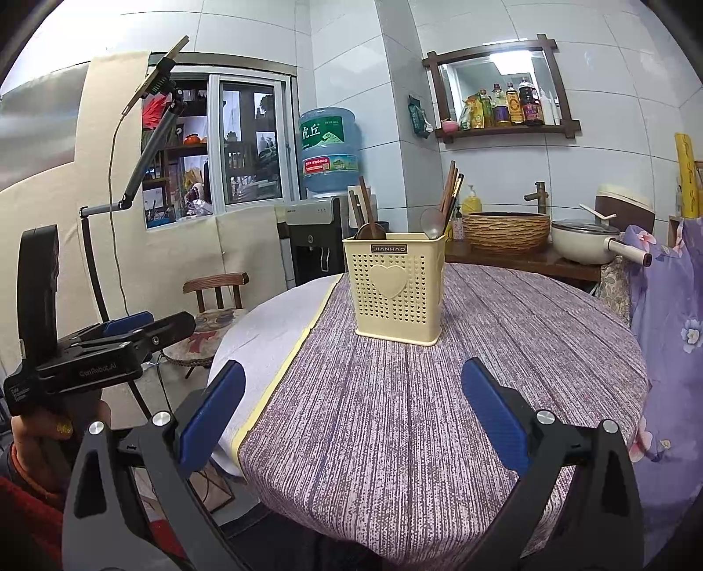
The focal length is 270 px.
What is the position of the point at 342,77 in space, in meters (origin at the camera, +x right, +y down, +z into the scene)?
(-0.050, -1.063, 1.091)

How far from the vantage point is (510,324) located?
0.397m

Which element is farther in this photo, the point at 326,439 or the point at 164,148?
the point at 164,148

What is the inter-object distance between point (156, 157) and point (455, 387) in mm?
1337

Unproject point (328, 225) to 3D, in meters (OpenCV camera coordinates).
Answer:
(-0.093, -0.228, 1.047)

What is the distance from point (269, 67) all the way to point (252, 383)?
144.6 cm

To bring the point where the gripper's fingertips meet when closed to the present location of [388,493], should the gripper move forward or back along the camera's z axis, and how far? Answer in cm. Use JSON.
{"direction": "forward", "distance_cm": 3.3}

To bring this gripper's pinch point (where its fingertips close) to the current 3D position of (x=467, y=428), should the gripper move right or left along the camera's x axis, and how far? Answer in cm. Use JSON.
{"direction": "right", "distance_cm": 11.0}

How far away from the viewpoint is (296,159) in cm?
125.7

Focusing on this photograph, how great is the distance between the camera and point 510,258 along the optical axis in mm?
830

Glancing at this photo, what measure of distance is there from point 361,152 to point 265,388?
1.153m

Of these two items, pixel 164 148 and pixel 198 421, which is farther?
pixel 164 148

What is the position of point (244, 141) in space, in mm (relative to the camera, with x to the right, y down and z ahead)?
(-516, -681, 1088)

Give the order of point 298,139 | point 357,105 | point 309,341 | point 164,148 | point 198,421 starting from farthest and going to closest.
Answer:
point 298,139, point 357,105, point 164,148, point 309,341, point 198,421

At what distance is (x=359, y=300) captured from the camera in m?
0.416

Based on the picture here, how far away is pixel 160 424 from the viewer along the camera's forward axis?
60 mm

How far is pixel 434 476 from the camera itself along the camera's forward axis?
0.171m

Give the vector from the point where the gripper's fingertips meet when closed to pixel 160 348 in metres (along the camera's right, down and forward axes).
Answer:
(-0.124, 0.004, 0.008)

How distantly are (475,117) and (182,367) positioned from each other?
166.7 centimetres

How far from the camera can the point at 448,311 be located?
481 millimetres

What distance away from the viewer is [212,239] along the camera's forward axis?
99.7cm

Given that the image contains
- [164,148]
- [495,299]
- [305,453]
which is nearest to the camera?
[305,453]

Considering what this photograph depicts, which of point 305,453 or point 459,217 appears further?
point 459,217

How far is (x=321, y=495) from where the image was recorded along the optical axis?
164mm

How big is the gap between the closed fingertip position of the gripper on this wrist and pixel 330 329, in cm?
34.2

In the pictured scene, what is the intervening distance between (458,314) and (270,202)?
3.436ft

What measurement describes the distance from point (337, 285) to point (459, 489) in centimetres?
58.3
